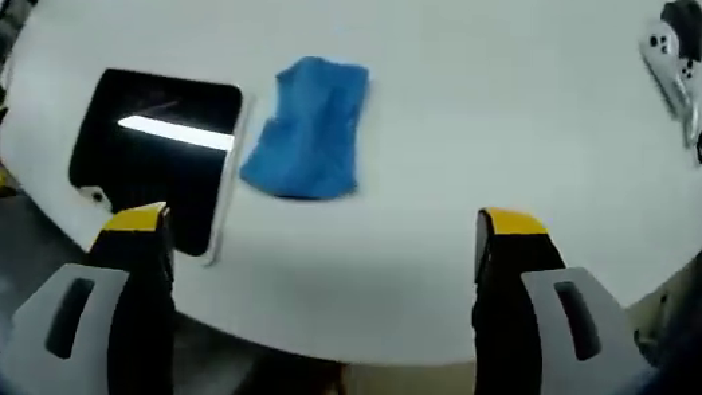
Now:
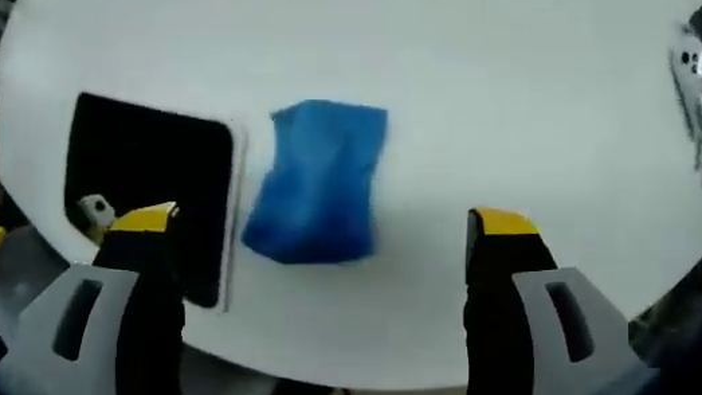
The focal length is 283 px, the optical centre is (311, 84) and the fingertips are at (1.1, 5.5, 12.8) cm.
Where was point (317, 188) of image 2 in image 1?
[310, 129]
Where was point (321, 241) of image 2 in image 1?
[311, 176]
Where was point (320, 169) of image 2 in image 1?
[313, 112]
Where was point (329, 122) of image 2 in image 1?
[322, 76]
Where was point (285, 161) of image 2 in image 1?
[284, 110]
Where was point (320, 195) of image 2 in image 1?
[312, 136]
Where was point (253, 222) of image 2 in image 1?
[251, 159]
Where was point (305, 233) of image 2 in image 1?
[297, 168]
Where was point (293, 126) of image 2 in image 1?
[293, 83]
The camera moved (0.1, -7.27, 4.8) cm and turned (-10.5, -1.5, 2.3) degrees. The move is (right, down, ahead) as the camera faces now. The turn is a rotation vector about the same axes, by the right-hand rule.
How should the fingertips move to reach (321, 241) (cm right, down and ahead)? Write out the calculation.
Match in image 1: (311, 176)
Lens distortion: too large to triangulate
Depth ≈ 15.1 cm
Right of the camera ≈ 0.6 cm
Down from the camera ≈ 9.4 cm
Offset = (right, down, depth) - fingertips = (0.6, 9.4, 15.1) - (1.1, 5.5, 12.8) = (-0.5, 3.9, 2.3) cm
Is that point where the fingertips would close? no
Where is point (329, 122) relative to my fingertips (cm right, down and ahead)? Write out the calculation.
Match in image 1: (322, 76)
Lens distortion: small
Corrected for the turn = (322, 76) rotated by (10.5, 1.5, -2.3) degrees = (328, 23)
Disparity in y = 23 - 122 = -99 px
Pixels from centre = 23 - 84 = -61 px
Depth = (focal length × move down - pixels from centre × move ahead) / disparity = (283 × (-7.27) - (-61) × 4.8) / (-99) = (-2057.41 - (-292.8)) / (-99) = -1764.61 / (-99) = 17.8 cm
Right of the camera = (x - centre x) × depth / focal length = (329 - 311) × 17.8 / 283 = 1.1 cm
Down from the camera = (y - centre y) × depth / focal length = (122 - 84) × 17.8 / 283 = 2.4 cm
Offset = (right, down, depth) - fingertips = (1.1, 2.4, 17.8) - (1.1, 5.5, 12.8) = (0.0, -3.1, 5.0) cm
Is that point where the fingertips would close? no
